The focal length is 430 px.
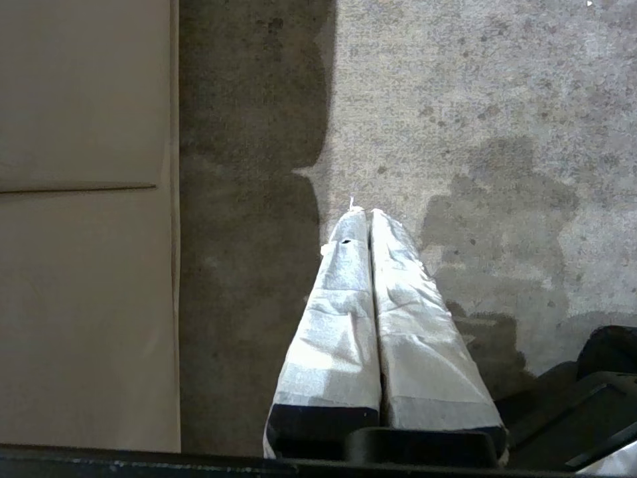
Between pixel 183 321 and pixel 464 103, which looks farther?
pixel 183 321

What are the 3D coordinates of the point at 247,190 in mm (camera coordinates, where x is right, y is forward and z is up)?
(-85, 524, 58)

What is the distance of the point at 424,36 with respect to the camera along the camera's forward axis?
491 mm

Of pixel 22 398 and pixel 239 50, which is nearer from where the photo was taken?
pixel 22 398

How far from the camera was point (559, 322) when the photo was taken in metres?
0.523

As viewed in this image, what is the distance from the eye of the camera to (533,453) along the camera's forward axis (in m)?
0.330

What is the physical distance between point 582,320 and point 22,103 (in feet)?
1.920

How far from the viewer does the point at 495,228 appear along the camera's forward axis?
1.685 feet

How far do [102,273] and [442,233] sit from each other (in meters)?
0.382

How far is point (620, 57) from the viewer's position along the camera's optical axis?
1.573 feet

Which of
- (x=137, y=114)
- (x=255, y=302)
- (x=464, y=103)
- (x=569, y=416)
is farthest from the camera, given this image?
(x=255, y=302)

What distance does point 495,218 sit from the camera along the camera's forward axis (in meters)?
0.512

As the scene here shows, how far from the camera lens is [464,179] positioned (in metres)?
0.509

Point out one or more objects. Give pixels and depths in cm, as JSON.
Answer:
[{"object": "tan board", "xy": [34, 265], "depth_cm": 20.0}]

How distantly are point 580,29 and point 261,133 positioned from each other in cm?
38.0

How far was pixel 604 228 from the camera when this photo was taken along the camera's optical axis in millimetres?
505

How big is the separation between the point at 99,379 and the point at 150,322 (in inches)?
2.95

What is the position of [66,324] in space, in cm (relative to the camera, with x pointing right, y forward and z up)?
(-12.9, 22.1, -4.4)
